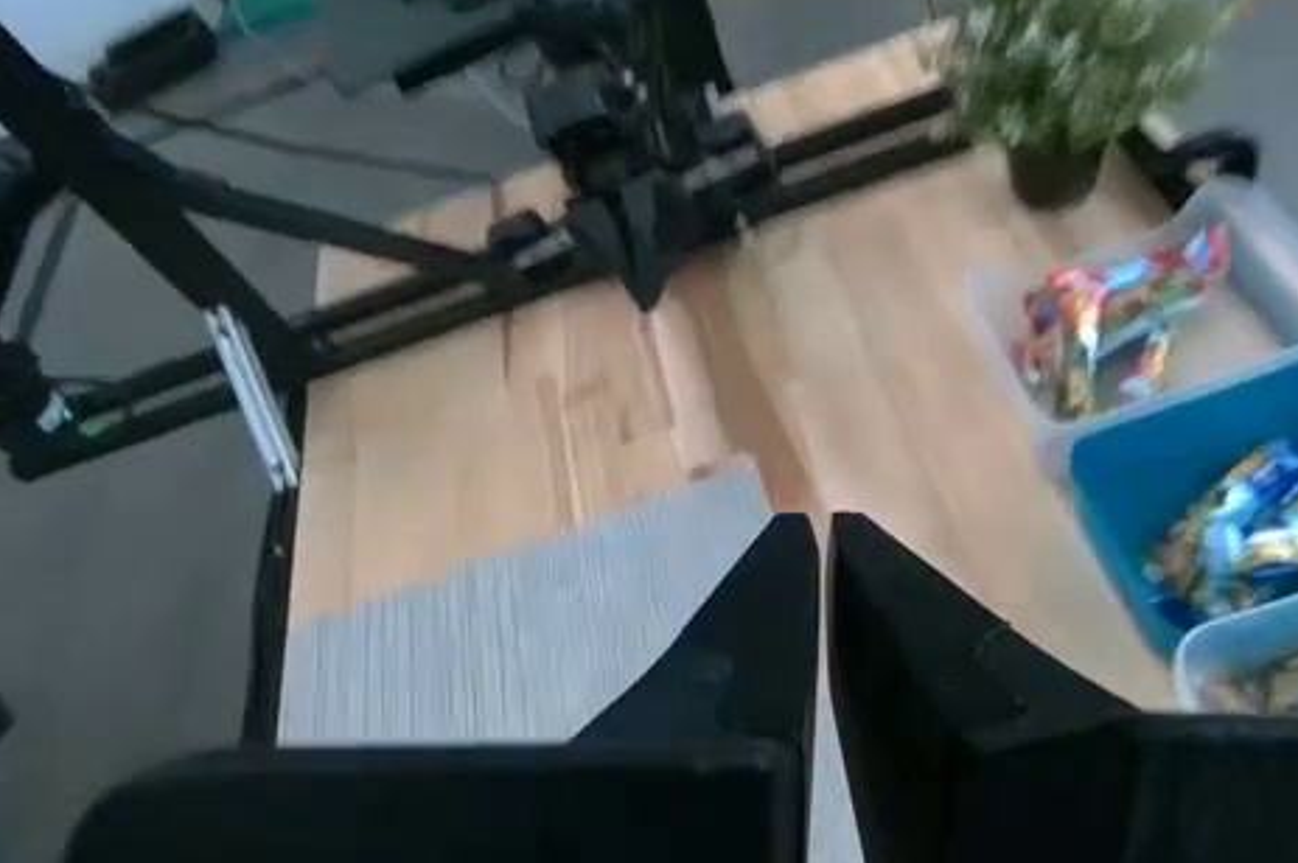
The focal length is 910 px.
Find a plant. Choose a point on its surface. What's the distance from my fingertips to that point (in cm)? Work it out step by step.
Where the fingertips would meet: at (811, 548), depth ≈ 10.9 cm
Plant: at (1086, 26), depth ≈ 55.5 cm
Ahead = object depth - fingertip depth = 55.5 - 10.9 = 44.6 cm
Right of the fingertips ≈ 21.2 cm
Down from the fingertips ≈ -24.4 cm
Straight-line distance = sqrt(ahead^2 + right^2 + down^2) = sqrt(44.6^2 + 21.2^2 + (-24.4)^2) = 55.1 cm
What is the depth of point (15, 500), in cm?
218.7
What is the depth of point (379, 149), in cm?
255.7
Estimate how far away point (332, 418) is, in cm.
78.7
